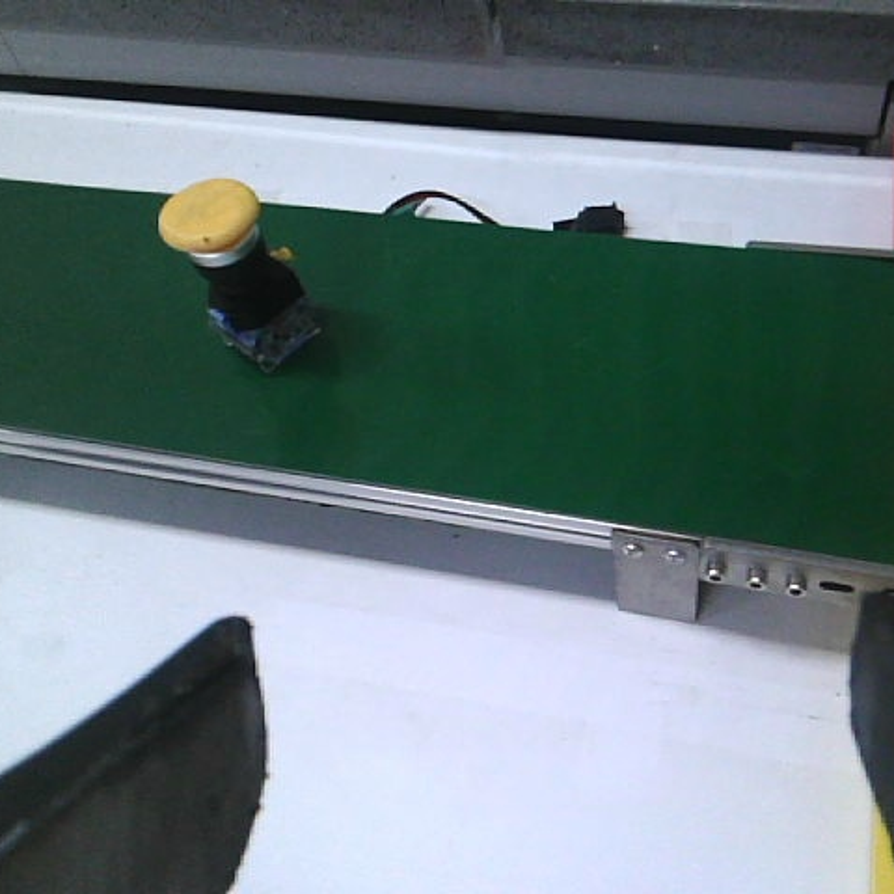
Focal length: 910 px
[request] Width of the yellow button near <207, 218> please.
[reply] 1.4 inches
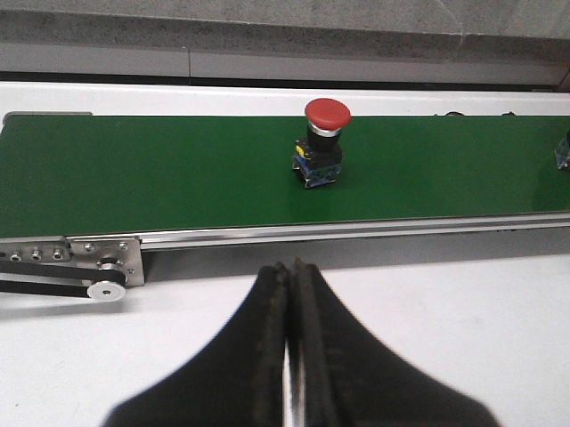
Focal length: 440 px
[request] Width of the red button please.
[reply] 1.4 inches
